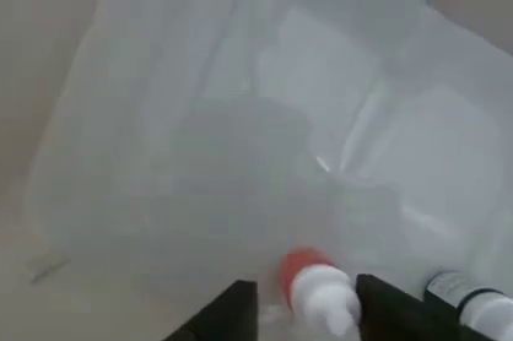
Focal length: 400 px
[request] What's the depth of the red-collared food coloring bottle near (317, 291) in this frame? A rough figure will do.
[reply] I'd estimate 9cm.
